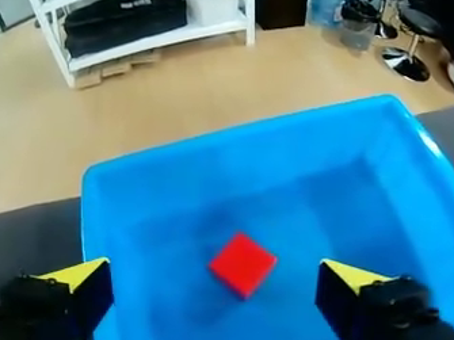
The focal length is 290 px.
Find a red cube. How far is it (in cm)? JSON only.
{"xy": [241, 264], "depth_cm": 15.8}
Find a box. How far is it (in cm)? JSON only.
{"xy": [175, 183], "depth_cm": 17.8}
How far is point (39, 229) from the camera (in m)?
0.217
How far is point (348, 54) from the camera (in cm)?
149.8
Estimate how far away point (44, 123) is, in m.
1.338
